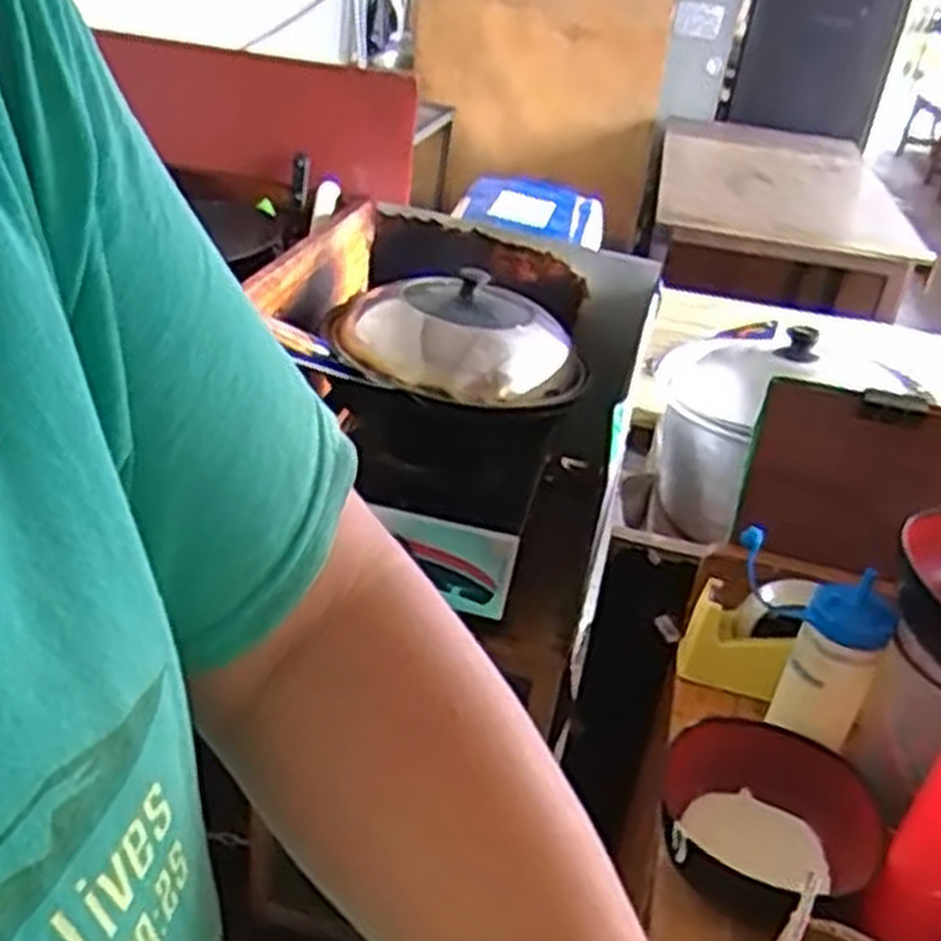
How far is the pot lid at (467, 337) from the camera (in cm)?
122.8
